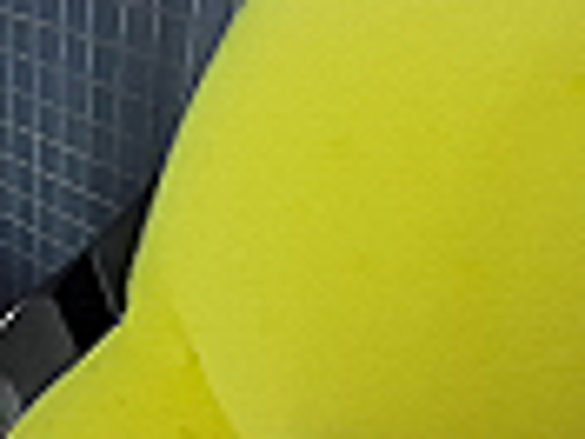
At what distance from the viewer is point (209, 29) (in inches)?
23.79

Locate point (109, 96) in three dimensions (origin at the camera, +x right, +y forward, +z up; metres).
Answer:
(-0.230, 0.722, 0.154)

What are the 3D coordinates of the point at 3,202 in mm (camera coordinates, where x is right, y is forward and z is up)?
(-469, 914, 27)

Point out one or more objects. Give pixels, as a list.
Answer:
- bright yellow sponge (495,229)

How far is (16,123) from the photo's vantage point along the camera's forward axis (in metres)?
0.841

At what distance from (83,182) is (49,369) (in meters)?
0.392

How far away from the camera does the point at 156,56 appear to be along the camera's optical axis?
0.660m

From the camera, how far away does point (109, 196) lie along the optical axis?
0.770 meters

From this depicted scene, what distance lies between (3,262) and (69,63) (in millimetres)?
405

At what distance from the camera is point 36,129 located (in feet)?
2.701

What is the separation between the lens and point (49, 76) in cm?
77.7

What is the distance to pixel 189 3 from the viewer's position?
611mm

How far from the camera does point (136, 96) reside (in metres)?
0.695
